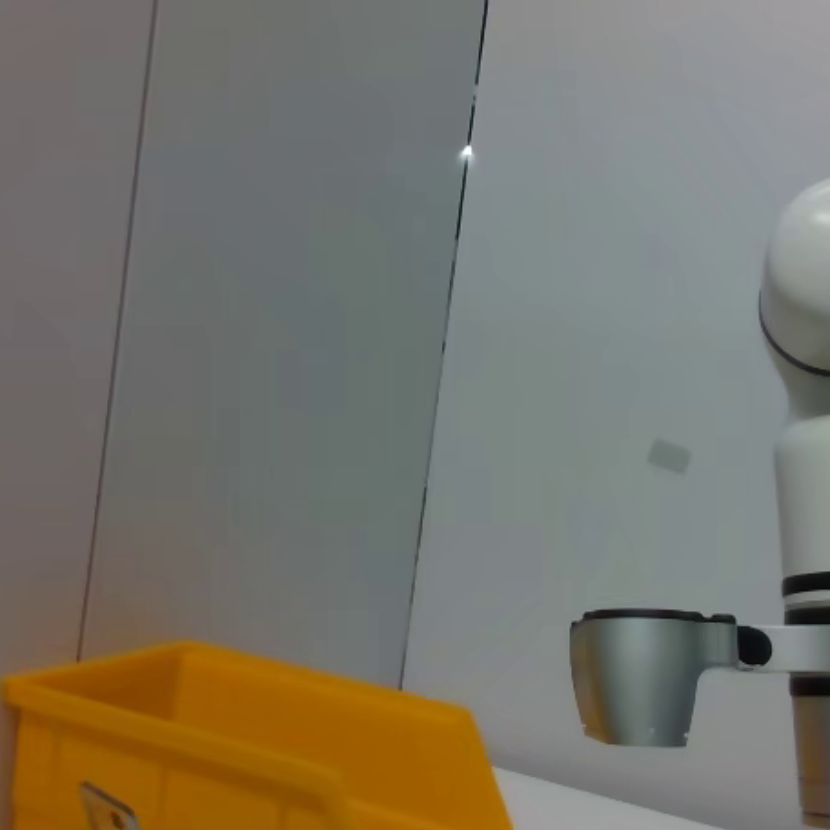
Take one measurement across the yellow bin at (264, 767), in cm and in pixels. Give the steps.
Real size: about 22.7 cm
Edge pixels: (15, 758), (486, 758)
Apparent size = 486 - 15 = 471 px
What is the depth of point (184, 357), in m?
0.618
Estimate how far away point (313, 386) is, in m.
0.752
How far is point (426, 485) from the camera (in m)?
0.943
